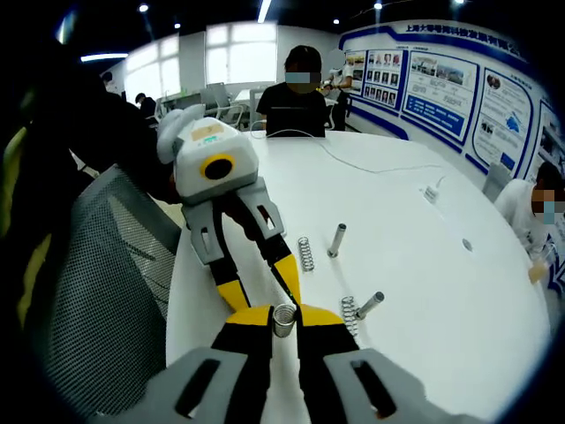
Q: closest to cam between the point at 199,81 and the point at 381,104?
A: point at 381,104
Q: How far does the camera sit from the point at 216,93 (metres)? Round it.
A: 1.84
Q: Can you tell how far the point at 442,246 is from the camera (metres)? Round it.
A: 0.28
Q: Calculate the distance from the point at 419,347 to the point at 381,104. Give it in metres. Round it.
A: 3.46
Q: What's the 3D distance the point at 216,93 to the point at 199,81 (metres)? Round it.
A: 2.38
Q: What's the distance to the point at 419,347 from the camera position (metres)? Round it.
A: 0.15
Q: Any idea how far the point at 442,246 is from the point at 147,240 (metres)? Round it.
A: 0.54
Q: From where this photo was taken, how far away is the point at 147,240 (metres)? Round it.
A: 0.23
